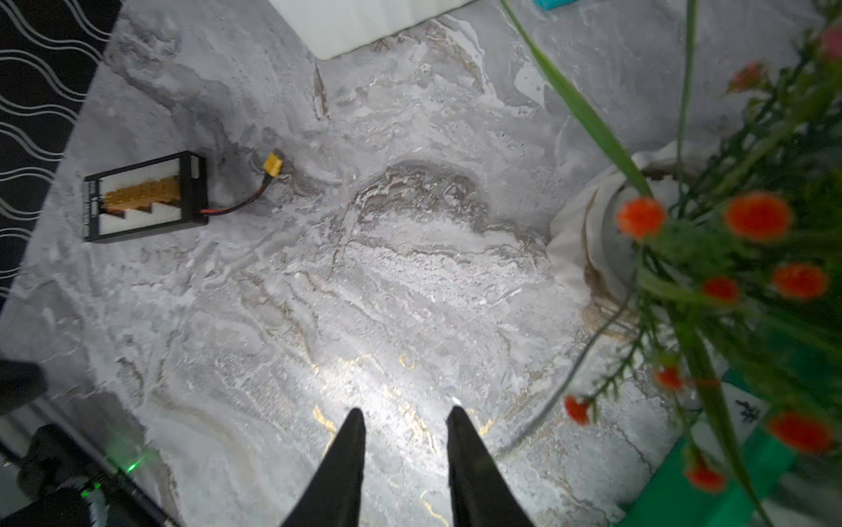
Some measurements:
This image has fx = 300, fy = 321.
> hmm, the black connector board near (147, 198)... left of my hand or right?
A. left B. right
A
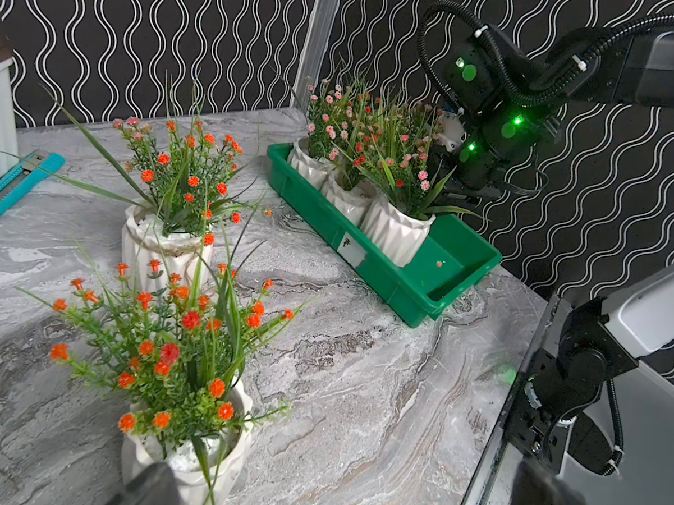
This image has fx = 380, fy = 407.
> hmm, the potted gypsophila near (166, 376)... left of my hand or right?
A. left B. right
A
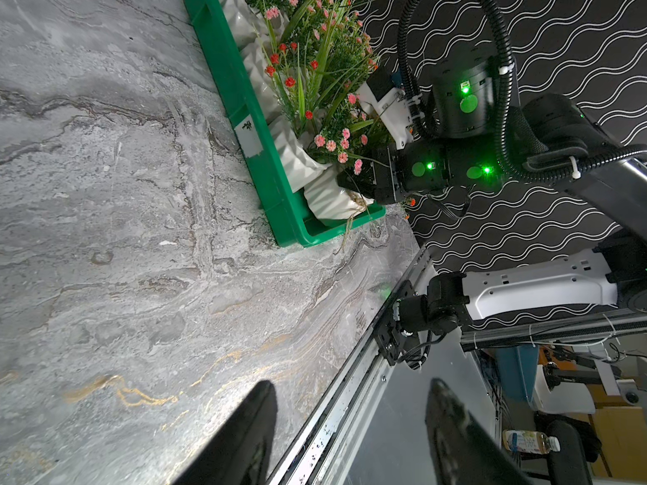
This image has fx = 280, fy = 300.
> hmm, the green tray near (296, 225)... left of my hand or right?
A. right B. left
B
